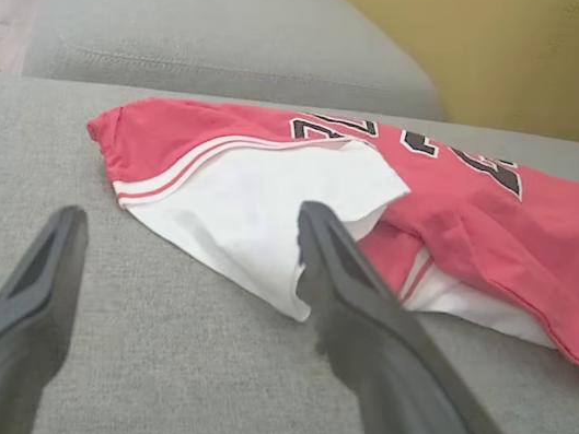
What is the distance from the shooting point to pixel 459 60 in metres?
0.811

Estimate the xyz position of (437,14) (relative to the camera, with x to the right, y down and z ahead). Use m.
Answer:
(0.228, -0.317, 0.864)

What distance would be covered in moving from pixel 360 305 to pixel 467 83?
778 millimetres

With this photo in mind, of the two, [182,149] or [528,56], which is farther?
[528,56]

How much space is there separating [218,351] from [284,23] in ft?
1.949

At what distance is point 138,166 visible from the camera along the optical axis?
1.014 ft

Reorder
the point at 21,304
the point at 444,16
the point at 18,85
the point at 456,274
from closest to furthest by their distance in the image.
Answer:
1. the point at 21,304
2. the point at 456,274
3. the point at 18,85
4. the point at 444,16

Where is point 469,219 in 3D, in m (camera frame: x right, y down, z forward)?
(0.090, 0.000, 0.296)

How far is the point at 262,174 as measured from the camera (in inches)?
11.56

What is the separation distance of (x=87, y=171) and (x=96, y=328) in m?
0.122

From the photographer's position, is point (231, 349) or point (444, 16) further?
point (444, 16)

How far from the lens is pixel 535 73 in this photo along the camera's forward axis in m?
0.725

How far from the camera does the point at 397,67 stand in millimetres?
778

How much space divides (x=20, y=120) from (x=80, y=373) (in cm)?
21.2

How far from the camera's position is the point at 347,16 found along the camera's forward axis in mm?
896

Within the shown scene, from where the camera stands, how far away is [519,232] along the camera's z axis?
0.325 m

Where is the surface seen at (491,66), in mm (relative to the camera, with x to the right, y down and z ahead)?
(268, -205, 761)

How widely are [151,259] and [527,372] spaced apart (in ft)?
0.645

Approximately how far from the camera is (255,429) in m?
0.226

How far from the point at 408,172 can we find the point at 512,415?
0.136 metres

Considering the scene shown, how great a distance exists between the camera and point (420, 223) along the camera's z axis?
0.295 metres

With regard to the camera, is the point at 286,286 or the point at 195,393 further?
the point at 286,286

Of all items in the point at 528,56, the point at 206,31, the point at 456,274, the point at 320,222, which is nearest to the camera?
the point at 320,222
